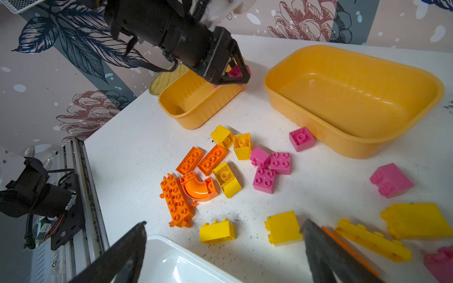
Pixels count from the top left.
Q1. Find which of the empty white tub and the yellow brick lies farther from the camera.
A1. empty white tub

